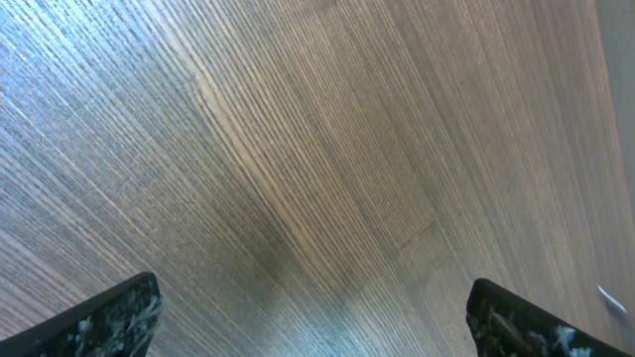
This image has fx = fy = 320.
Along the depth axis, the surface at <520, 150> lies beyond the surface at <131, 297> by 0.21 meters.
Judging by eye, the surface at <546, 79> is 0.30 meters from the camera.
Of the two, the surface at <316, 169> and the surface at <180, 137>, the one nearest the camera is the surface at <180, 137>.
